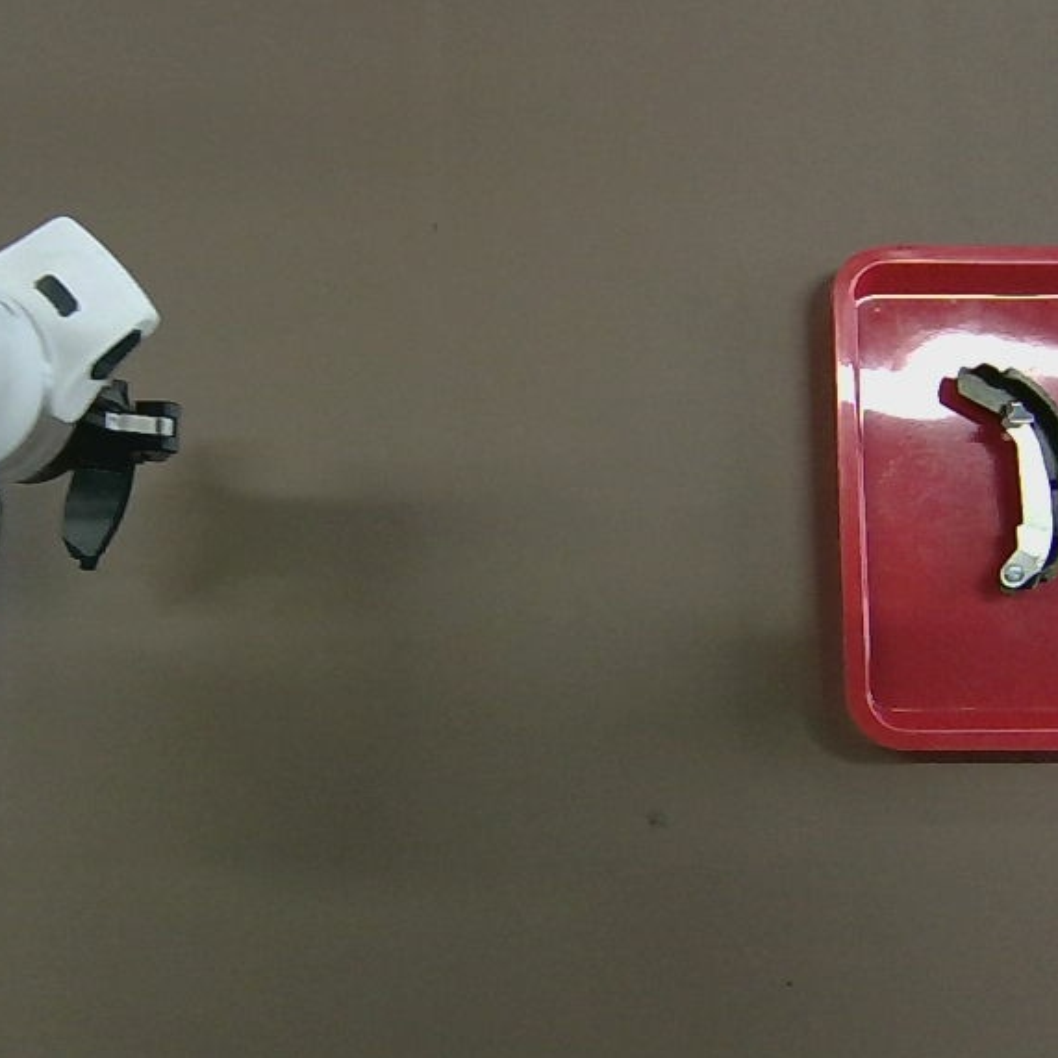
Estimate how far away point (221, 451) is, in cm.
86.6
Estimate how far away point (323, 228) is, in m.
0.88
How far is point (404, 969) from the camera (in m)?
0.82
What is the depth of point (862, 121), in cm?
88.8
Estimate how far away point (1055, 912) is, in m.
0.82
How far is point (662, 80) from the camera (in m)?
0.89
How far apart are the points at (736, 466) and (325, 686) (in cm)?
31.4
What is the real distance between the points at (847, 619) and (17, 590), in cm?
55.1
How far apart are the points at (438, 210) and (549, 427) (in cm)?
17.1
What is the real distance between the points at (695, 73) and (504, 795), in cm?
51.7
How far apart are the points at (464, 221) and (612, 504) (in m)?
0.22
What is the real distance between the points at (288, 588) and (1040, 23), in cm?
65.8
